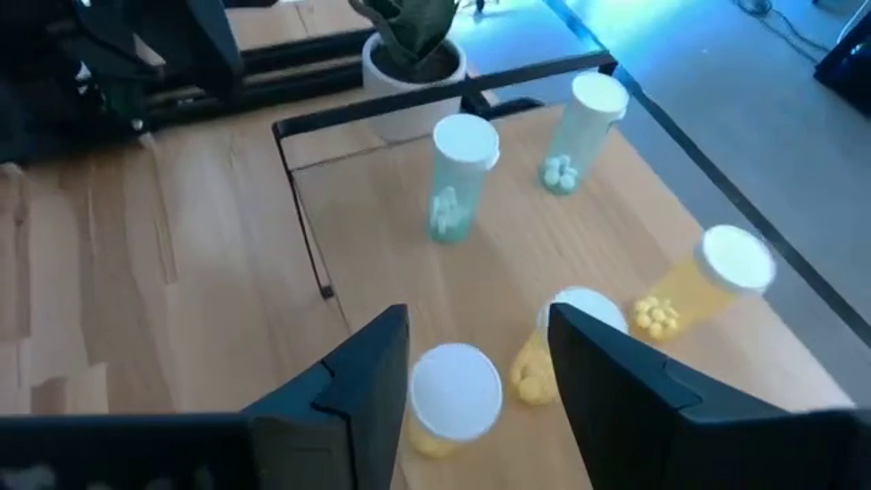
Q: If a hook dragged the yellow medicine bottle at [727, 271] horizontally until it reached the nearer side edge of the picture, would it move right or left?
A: right
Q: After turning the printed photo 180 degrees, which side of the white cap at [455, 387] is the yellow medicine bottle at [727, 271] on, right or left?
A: left
